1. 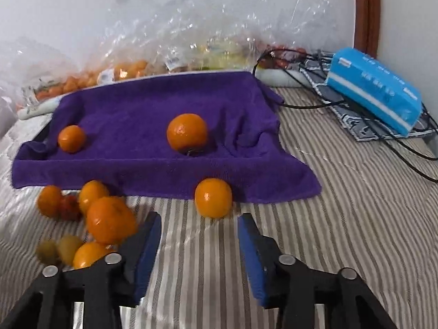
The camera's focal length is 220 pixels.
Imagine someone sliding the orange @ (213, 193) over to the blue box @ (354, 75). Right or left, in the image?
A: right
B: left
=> A
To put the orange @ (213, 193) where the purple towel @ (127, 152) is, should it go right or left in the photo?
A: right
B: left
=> B
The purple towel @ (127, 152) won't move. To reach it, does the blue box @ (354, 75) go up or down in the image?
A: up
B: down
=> B
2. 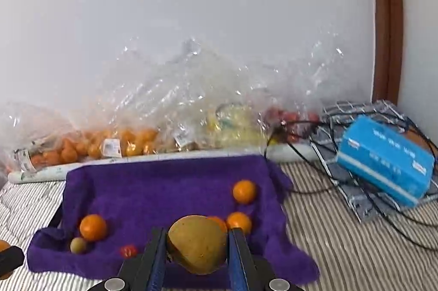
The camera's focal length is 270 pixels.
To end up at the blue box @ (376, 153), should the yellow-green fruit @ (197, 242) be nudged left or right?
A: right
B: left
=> A
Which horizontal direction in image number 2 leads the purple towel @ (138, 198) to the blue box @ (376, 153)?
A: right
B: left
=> A
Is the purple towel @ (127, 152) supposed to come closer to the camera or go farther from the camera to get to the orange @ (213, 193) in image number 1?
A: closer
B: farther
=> A
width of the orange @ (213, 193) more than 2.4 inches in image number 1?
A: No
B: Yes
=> A
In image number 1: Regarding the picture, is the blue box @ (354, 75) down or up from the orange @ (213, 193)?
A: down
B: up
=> B
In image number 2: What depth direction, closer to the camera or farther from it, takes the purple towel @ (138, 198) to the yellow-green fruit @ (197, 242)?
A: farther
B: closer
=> B
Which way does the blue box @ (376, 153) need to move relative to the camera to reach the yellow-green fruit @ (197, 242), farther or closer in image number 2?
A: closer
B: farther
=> A
